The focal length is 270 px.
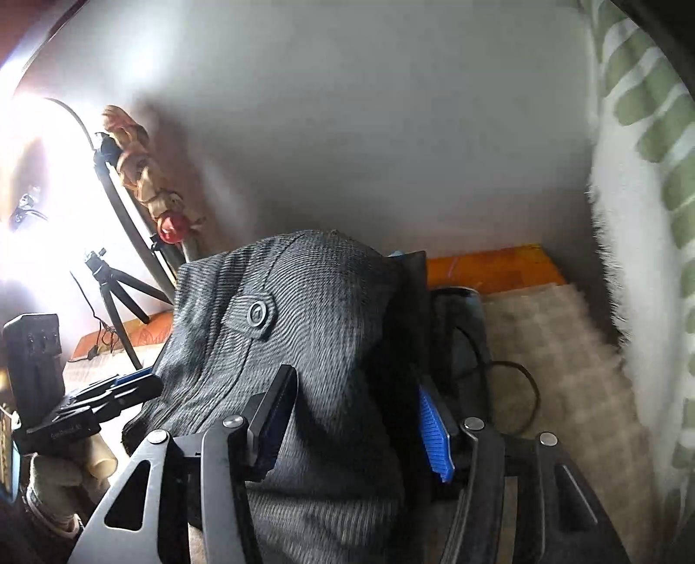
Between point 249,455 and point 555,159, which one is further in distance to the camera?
point 555,159

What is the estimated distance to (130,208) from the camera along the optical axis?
252mm

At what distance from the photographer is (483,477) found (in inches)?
1.94

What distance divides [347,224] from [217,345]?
27.0cm

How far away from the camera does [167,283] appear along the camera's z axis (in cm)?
30.5

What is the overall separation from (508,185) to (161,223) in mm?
477

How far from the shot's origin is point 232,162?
312mm

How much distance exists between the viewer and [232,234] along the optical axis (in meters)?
0.356

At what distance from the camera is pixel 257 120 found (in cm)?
27.4

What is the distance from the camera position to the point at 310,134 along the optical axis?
296 millimetres

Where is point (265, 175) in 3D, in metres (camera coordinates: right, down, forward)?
(-0.119, -0.173, 0.333)

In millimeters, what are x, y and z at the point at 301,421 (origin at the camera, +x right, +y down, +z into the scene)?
(-23, 57, 114)

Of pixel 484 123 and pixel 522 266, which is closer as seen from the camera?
pixel 484 123

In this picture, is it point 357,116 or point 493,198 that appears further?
point 493,198

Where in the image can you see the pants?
(304, 347)

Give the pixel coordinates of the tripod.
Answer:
(113, 286)

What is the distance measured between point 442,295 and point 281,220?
26.0 centimetres

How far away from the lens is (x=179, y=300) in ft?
0.748

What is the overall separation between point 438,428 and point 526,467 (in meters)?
0.034
